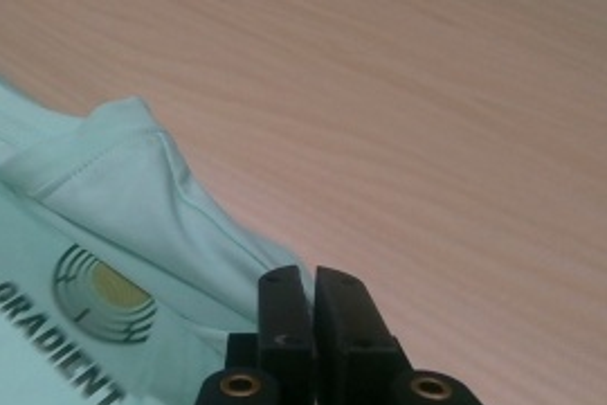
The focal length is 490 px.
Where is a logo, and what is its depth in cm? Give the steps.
Location: (109, 307)
Edge pixels: (83, 330), (119, 276)
Apparent span = sqrt((119 - 83)**2 + (330 - 276)**2) = 65 px
Real span ~ 2.2 cm
Depth = focal length * real span / apparent span = 490 * 2.2 / 65 = 16.6 cm
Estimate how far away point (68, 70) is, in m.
0.246
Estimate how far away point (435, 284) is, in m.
0.179
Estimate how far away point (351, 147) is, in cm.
21.8
